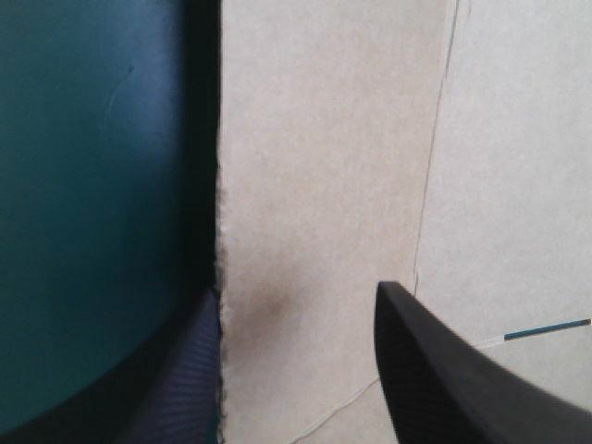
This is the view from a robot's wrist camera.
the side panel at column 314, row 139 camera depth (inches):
5.9
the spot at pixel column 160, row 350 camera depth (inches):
3.4
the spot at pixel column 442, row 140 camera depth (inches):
7.0
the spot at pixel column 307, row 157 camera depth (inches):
5.9
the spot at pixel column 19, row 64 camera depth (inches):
4.8
